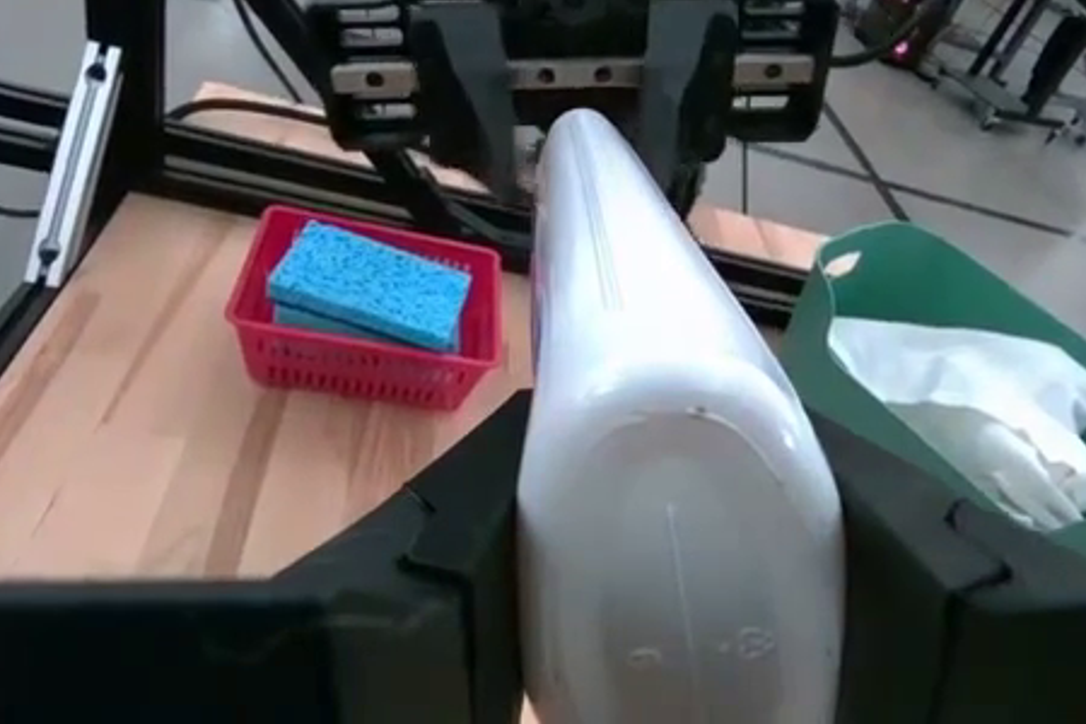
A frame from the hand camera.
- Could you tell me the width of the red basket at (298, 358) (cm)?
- That'd be about 15.5 centimetres.
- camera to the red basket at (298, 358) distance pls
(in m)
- 0.445 metres.
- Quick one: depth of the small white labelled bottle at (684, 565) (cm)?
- 7.4 centimetres, roughly.
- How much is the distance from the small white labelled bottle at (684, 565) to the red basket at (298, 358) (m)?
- 0.409 metres
